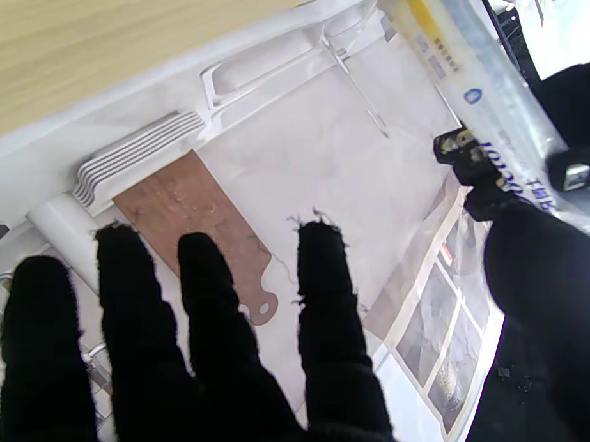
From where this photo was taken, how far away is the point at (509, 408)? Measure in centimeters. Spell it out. Two hundred ninety-five centimetres.
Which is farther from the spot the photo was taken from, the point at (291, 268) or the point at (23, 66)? The point at (291, 268).
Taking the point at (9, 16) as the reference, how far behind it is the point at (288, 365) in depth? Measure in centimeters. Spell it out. Thirty-seven centimetres.
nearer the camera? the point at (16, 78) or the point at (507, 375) The point at (16, 78).
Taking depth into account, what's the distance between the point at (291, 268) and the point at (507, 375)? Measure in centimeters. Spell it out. Three hundred thirty-nine centimetres.
